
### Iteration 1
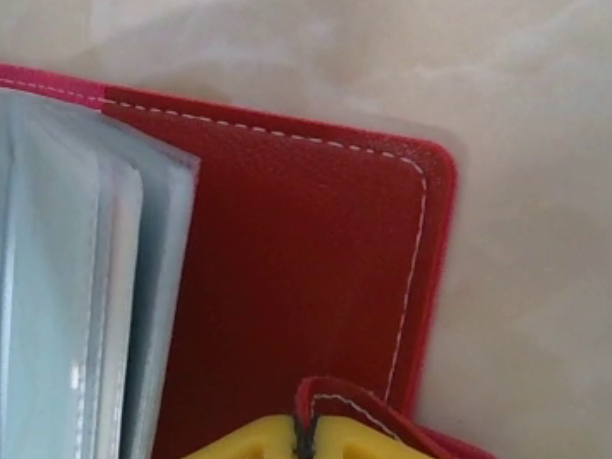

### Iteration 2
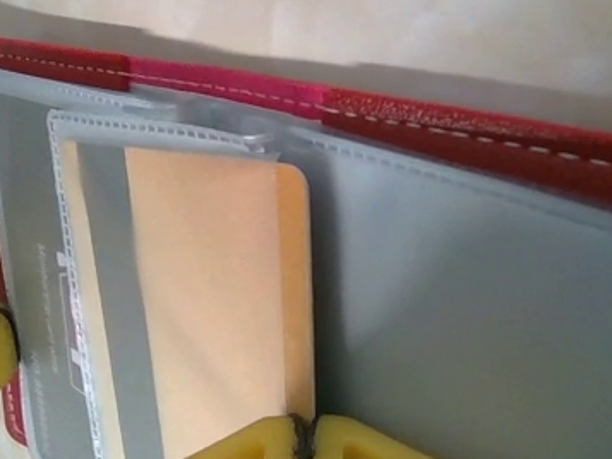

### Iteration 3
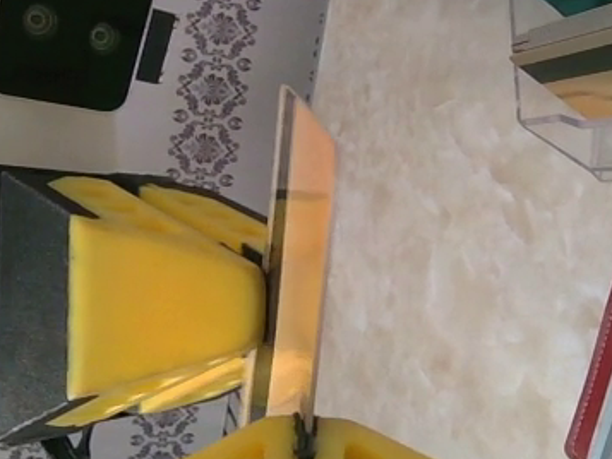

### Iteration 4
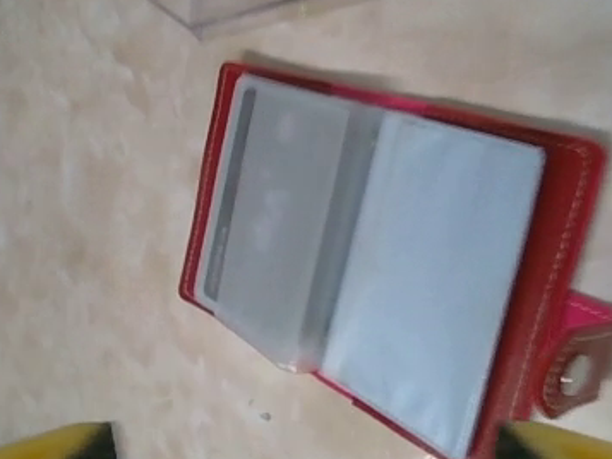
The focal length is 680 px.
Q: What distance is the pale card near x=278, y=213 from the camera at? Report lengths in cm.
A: 24.8
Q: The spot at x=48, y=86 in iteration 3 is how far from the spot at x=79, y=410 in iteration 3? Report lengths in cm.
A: 9.0
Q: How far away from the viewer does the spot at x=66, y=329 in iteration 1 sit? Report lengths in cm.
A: 10.1
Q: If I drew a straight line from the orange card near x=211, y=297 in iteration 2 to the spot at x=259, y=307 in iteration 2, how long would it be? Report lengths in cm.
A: 1.0
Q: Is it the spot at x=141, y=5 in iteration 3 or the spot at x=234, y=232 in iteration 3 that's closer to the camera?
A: spot at x=234, y=232 in iteration 3
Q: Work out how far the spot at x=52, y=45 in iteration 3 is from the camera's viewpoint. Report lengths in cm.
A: 17.5
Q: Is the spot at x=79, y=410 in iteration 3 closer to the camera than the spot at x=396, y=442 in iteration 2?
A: No.
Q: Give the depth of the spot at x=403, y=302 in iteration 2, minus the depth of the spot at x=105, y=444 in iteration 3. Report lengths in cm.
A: -64.3
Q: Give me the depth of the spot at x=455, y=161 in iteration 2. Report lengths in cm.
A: 7.6
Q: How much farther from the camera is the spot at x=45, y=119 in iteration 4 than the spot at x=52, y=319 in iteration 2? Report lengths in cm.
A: 26.7
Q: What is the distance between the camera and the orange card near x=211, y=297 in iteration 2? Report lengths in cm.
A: 10.0
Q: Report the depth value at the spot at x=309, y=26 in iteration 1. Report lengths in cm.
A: 9.9
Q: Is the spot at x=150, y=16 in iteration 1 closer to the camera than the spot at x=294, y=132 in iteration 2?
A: No.
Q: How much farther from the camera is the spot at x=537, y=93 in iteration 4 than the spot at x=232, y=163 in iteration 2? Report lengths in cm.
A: 10.3
